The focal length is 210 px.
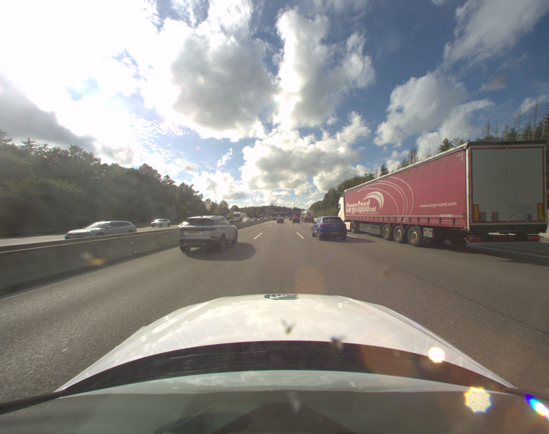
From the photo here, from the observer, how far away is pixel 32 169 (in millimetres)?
39878

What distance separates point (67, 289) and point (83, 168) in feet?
201

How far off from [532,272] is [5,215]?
45580mm

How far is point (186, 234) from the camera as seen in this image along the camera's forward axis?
23.0ft

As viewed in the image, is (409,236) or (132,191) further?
(132,191)

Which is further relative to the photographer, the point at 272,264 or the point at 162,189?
the point at 162,189

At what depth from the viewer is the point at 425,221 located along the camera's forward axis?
9052 mm

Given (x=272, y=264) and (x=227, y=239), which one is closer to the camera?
(x=272, y=264)

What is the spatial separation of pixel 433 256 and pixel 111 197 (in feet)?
226

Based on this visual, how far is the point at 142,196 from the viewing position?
66.2 m

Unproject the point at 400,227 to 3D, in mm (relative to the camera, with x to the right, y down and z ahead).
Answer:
(6600, 625, 11065)

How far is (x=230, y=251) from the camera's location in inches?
372

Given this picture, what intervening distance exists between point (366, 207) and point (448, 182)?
7.59 meters

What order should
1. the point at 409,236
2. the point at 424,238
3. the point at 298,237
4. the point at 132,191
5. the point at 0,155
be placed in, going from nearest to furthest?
1. the point at 424,238
2. the point at 409,236
3. the point at 298,237
4. the point at 0,155
5. the point at 132,191

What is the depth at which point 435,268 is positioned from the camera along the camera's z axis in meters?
5.80

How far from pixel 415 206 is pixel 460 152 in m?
3.02

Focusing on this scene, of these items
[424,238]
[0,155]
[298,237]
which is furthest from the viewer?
[0,155]

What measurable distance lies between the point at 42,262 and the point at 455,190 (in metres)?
13.0

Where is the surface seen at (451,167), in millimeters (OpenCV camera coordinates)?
(6449, -1778, 7663)

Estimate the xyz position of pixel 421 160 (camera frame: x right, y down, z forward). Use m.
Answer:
(6.42, -2.45, 9.21)

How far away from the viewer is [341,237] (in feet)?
38.2

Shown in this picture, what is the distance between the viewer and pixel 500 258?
6802 millimetres

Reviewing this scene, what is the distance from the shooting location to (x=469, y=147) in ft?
22.5
